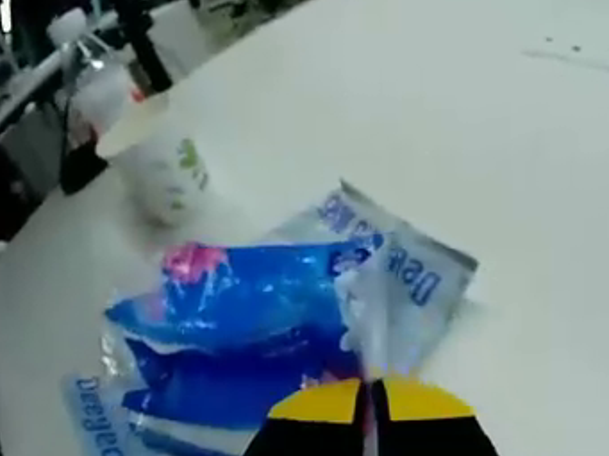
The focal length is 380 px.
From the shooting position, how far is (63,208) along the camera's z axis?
1.304ft

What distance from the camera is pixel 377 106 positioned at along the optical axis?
293mm

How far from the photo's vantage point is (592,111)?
8.07 inches

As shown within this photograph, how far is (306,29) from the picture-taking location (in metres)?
0.505

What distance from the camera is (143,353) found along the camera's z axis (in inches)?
6.58

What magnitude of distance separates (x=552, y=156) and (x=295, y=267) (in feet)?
0.555

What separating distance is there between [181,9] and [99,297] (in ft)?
5.944

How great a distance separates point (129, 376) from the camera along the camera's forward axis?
0.172 meters

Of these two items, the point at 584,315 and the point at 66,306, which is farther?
the point at 66,306

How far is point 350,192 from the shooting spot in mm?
203

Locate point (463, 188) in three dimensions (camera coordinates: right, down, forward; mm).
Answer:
(91, -22, 204)

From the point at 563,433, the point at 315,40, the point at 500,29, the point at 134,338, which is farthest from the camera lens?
the point at 315,40

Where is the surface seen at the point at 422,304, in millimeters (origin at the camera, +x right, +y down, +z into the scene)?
(48, 32, 150)

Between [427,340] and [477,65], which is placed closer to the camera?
[427,340]

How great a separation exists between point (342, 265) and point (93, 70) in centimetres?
24.4

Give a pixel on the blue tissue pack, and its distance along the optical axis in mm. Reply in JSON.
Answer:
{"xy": [243, 310], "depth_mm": 158}

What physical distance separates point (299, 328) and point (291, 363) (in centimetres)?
1.6

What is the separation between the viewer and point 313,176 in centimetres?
25.9
